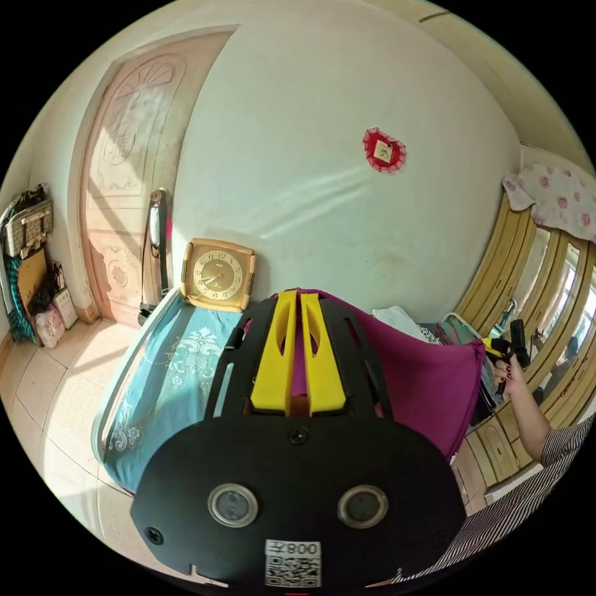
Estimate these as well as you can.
**Let me know the depth of point x=188, y=282. Give it in cm. Don't use digits.**
Ninety-five centimetres

**Let me know the depth of point x=405, y=228. Give it in cm. Don't use digits.**
One hundred three centimetres

**Let me know the depth of point x=317, y=228. Give it in cm. Don't use digits.**
Ninety-eight centimetres

**Let me know the depth of point x=199, y=345. Give it in cm. Don't use digits.**
Seventy-seven centimetres

**Let me know the depth of point x=439, y=223. Give it in cm. Don't use digits.**
One hundred three centimetres

**Let me know the depth of point x=251, y=190. Give it in cm. Don't use digits.**
Eighty-four centimetres

